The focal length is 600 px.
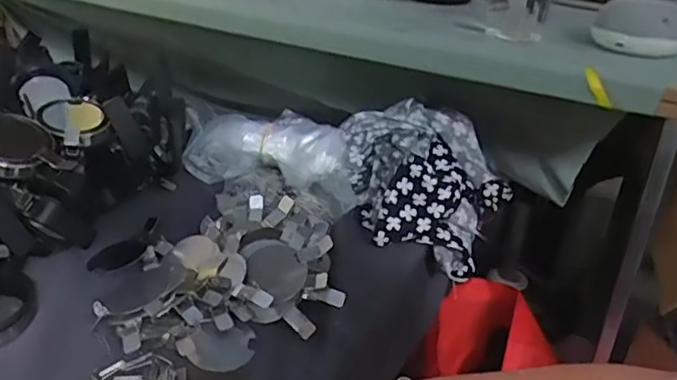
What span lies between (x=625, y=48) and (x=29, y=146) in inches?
22.96

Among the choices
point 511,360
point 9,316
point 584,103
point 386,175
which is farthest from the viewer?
point 511,360

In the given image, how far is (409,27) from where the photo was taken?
684mm

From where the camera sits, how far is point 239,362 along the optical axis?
46.7cm

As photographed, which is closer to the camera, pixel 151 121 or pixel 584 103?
pixel 584 103

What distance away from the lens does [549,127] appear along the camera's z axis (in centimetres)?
65.6

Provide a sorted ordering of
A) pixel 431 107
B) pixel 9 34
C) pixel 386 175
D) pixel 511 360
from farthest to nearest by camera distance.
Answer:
pixel 9 34 > pixel 511 360 > pixel 431 107 > pixel 386 175

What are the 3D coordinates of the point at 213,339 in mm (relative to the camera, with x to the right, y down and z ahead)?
(-99, 118, 474)

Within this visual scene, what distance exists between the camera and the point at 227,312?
491mm

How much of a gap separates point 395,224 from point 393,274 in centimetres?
6.0

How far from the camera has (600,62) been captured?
625 millimetres

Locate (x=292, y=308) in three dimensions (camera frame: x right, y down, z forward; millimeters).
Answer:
(-38, 98, 495)

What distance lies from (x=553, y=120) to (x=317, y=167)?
25.4cm

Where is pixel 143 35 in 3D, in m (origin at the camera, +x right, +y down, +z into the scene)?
(-0.286, -0.227, 0.883)

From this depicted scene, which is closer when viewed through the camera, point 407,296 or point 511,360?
point 407,296

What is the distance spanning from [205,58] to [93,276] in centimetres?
41.4

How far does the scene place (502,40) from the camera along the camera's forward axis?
61.8cm

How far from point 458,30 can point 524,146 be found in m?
0.17

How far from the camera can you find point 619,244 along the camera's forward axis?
1.18 m

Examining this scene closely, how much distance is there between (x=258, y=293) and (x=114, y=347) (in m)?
0.12

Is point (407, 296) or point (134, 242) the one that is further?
point (407, 296)

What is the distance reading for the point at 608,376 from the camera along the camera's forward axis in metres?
0.35

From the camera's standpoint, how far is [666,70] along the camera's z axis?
24.84 inches
